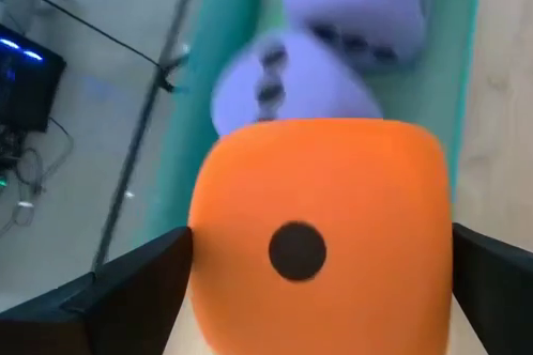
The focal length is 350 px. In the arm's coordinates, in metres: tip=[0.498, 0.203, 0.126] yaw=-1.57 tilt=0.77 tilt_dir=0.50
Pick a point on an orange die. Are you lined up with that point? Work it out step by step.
Orange die: at (319, 269)
Where the gripper would land if it went straight down: (315, 236)
Error right in the picture ≈ 0.004 m
Error up in the picture ≈ -0.010 m
Picture right, in the arm's axes = (cos(yaw), sin(yaw)) = (cos(-1.57), sin(-1.57)) = (0.001, -1.000)
Picture up, in the arm's axes = (-sin(yaw), cos(yaw)) = (1.000, 0.001)
Move = error right × picture right + error up × picture up = 0.004 × (0.001, -1.000) + (-0.010) × (1.000, 0.001) = (-0.010, -0.004) m
New position = tip + move = (0.498, 0.203) + (-0.010, -0.004) = (0.488, 0.199) m
Distance to move = √((-0.010)² + (-0.004)²) = 0.011 m
Lined up (within 0.02 m)? 0.011 < 0.02, so yes
